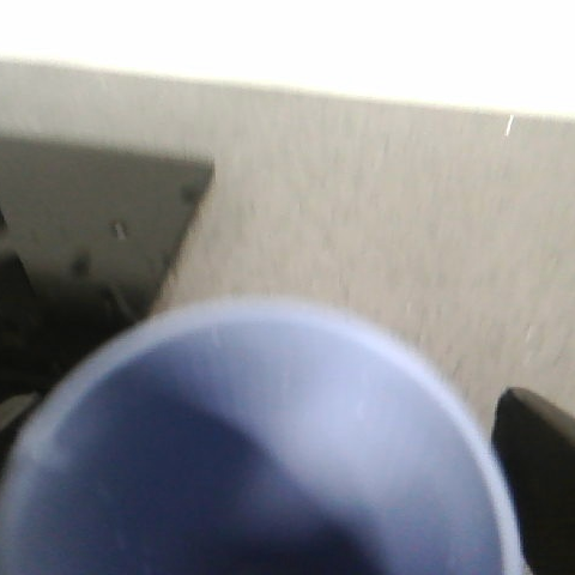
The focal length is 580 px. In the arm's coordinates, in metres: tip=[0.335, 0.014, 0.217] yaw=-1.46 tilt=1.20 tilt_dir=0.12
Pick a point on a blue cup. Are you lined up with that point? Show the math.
Blue cup: at (248, 437)
Spot straight below the gripper: (279, 449)
Offset right in the image ≈ -0.007 m
Offset up in the image ≈ 0.003 m
Image right, in the arm's axes = (cos(yaw), sin(yaw)) = (cos(-1.46), sin(-1.46)) = (0.111, -0.994)
Image up, in the arm's axes = (-sin(yaw), cos(yaw)) = (0.994, 0.111)
Move = offset right × image right + offset up × image up = -0.007 × (0.111, -0.994) + 0.003 × (0.994, 0.111) = (0.002, 0.007) m
Target = tip + move = (0.335, 0.014) + (0.002, 0.007) = (0.337, 0.021) m
Length of the move = √(0.002² + 0.007²) = 0.007 m
Lined up (within 0.02 m)? 0.007 < 0.02, so yes
